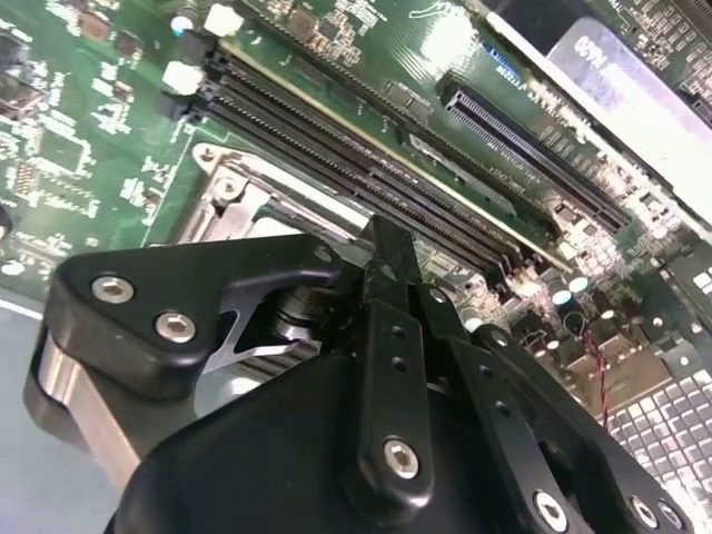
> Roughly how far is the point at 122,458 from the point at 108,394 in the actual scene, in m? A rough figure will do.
0.01 metres
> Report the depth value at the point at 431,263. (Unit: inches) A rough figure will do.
8 inches
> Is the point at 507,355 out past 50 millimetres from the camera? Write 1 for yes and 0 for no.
1
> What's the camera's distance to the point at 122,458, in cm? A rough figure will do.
6 centimetres
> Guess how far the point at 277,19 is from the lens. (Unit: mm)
134 millimetres
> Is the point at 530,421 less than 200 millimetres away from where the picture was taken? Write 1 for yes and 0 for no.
1
